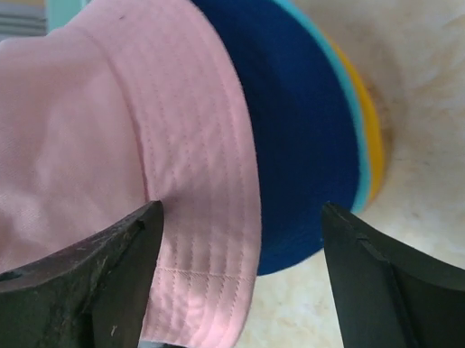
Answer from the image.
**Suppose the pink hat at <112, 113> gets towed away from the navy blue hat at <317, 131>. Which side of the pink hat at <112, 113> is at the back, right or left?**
Right

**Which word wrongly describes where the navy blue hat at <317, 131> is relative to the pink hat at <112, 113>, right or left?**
Left

